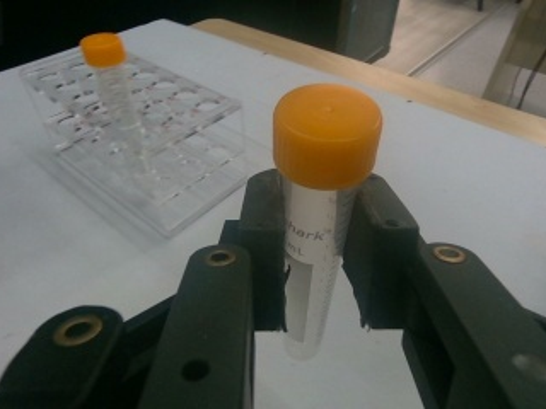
- Okay, the spot at pixel (57, 28) versus the orange screw cap located at (328, 140): which one's closer to the camera?
[A] the spot at pixel (57, 28)
[B] the orange screw cap located at (328, 140)
- [B] the orange screw cap located at (328, 140)
- Distance from camera to the spot at pixel (480, 362): does it exceed 3 cm?
[A] Yes
[B] No
- [A] Yes
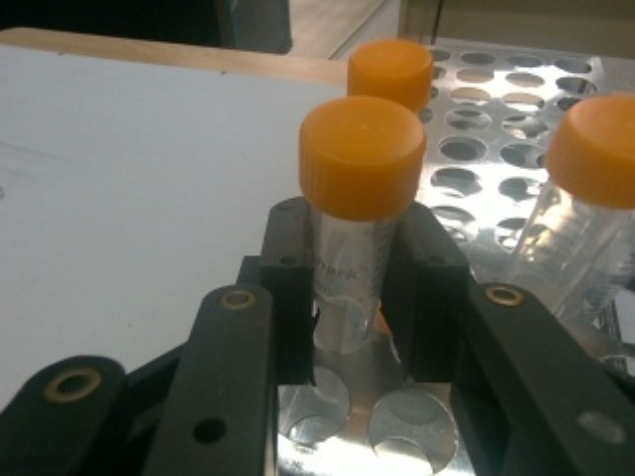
- Okay, the orange-capped tube located at (352, 229) versus the spot at pixel (32, 238): which one's closer to the camera?
[A] the spot at pixel (32, 238)
[B] the orange-capped tube located at (352, 229)
- [B] the orange-capped tube located at (352, 229)
- Distance from camera to the spot at pixel (74, 348): does it exceed 10 cm?
[A] Yes
[B] No
- [A] Yes
